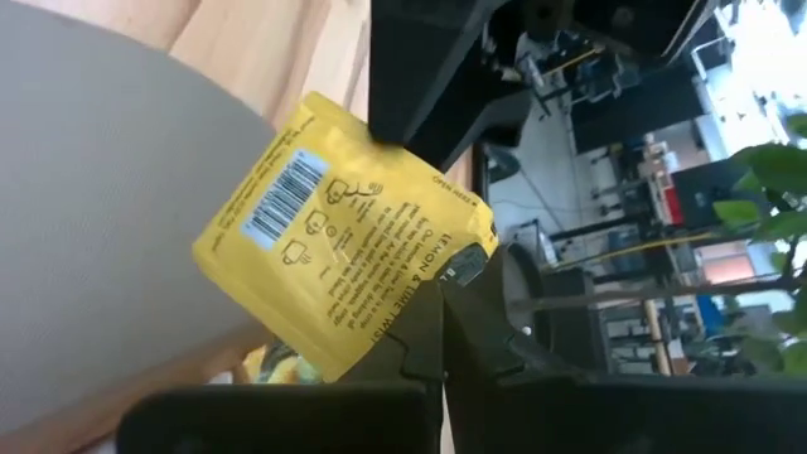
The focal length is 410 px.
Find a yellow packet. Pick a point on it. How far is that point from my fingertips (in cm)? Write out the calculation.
Where the fingertips would meet: at (440, 299), depth ≈ 10.9 cm
Yellow packet: at (341, 226), depth ≈ 11.6 cm
Ahead = object depth - fingertip depth = 11.6 - 10.9 = 0.7 cm
Right of the fingertips ≈ -2.7 cm
Down from the fingertips ≈ -1.9 cm
Total distance = √(ahead² + right² + down²) = √(0.7² + (-2.7)² + (-1.9)²) = 3.4 cm
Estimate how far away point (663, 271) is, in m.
2.760
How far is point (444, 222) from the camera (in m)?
0.113
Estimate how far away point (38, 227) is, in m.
0.179
